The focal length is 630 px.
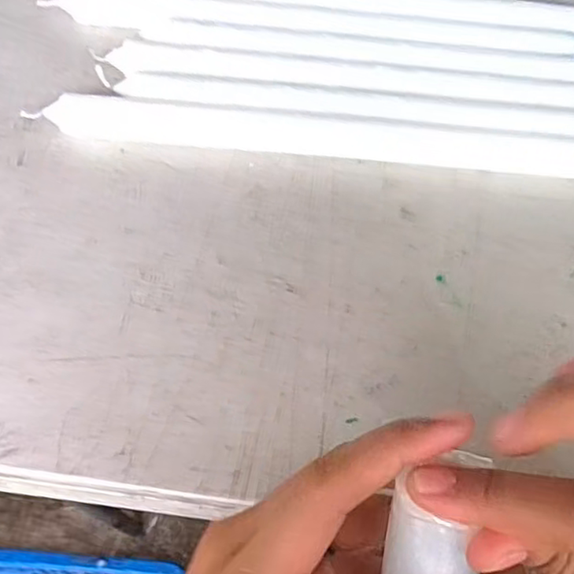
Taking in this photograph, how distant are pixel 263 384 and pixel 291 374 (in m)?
0.019

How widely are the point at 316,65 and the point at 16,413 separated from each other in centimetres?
33.4

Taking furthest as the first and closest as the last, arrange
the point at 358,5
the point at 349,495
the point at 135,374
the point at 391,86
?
1. the point at 358,5
2. the point at 391,86
3. the point at 135,374
4. the point at 349,495

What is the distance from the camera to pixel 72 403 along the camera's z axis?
0.393 meters

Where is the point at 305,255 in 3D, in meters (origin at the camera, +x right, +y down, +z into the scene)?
(0.013, -0.022, 0.440)

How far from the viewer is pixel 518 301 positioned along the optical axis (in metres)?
0.416

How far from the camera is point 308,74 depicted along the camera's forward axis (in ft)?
1.655

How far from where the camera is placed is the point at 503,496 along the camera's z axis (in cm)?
14.7

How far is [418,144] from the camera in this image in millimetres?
483

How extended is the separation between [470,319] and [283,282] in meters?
0.128

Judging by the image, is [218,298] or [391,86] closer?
[218,298]

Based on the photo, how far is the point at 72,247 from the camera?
0.448 meters

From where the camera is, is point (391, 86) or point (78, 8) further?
point (78, 8)

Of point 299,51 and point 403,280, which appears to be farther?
point 299,51

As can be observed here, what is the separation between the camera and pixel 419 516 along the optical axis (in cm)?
16.0

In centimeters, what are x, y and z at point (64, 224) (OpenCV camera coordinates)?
(-15.3, -4.2, 45.7)

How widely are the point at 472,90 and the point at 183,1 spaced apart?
0.255m

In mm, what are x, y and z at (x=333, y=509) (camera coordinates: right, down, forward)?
(12, 59, 164)

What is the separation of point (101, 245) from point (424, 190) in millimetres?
234

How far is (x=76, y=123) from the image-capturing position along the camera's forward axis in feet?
1.611

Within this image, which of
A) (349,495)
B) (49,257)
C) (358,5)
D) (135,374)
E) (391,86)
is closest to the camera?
(349,495)

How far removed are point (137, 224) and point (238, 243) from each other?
73 millimetres

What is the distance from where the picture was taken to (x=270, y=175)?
0.479 metres
